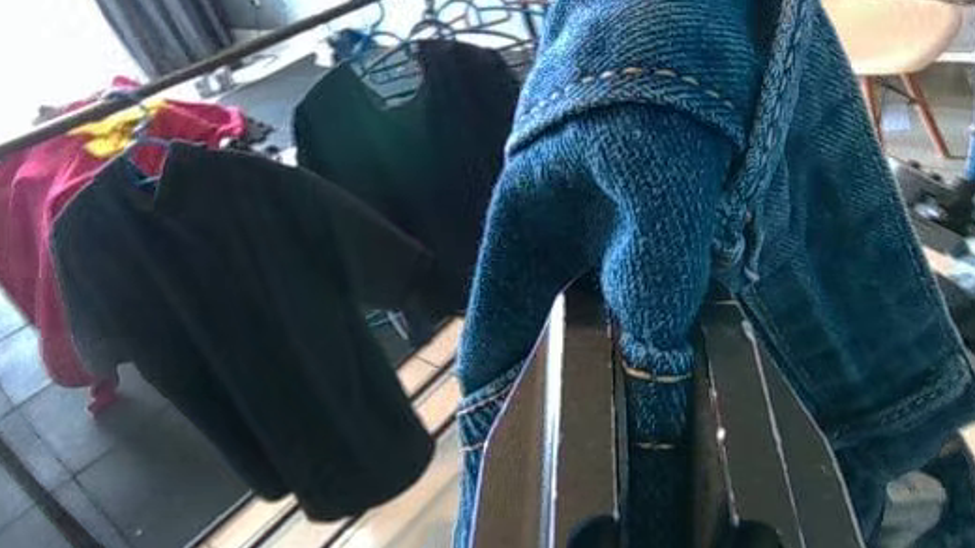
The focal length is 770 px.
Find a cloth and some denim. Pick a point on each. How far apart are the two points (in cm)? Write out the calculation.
Cloth: pixel (225, 276), depth ~ 86.8 cm
Denim: pixel (690, 149), depth ~ 8.6 cm
Offset across the image ~ 43.6 cm
Depth offset = 86.8 - 8.6 = 78.2 cm
Straight-line distance = sqrt(offset across the image**2 + depth offset**2) = sqrt(43.6**2 + 78.2**2) = 89.5 cm
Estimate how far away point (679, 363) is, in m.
0.079
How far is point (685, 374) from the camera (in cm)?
7.9
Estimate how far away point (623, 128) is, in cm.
8.7
